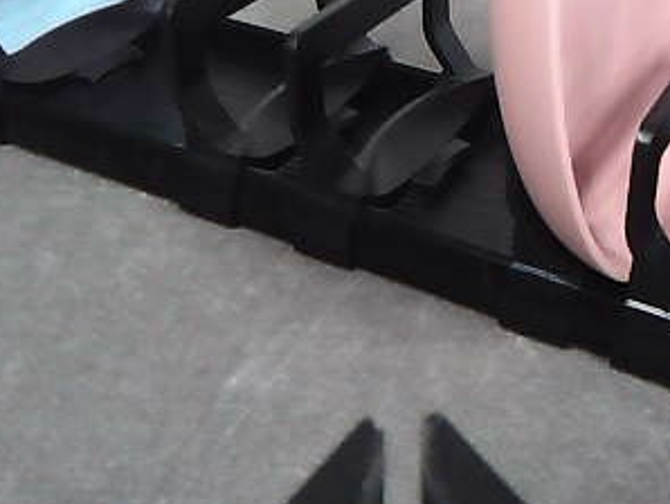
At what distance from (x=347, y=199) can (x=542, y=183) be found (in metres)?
0.096

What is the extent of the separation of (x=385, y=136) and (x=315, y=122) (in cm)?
3.7

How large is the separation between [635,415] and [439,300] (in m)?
0.074

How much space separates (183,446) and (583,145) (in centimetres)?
15.4

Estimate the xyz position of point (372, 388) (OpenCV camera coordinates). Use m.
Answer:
(0.011, 0.040, 0.298)

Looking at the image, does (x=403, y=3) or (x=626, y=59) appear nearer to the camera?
(x=626, y=59)

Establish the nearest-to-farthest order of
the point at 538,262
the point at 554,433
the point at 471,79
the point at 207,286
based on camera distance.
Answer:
the point at 554,433 → the point at 538,262 → the point at 207,286 → the point at 471,79

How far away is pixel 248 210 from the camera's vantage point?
1.172 feet

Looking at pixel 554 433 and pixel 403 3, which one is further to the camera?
pixel 403 3

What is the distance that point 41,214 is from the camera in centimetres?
37.3

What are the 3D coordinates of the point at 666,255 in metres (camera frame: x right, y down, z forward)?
(0.096, 0.001, 0.290)

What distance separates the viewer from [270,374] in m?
0.303

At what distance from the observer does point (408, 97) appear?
16.67 inches

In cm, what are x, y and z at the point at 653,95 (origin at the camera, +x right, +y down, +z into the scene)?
(11.5, -5.7, 36.1)

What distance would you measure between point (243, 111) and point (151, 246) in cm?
8.6

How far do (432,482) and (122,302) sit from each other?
24.8 cm

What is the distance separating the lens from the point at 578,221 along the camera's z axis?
25.3cm

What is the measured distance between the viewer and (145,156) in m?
0.376

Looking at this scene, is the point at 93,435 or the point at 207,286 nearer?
the point at 93,435

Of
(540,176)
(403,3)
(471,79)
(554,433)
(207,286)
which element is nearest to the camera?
(540,176)

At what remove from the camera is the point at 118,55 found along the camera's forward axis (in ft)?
1.467

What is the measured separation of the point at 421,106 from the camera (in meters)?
0.379

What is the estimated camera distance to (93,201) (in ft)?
1.246
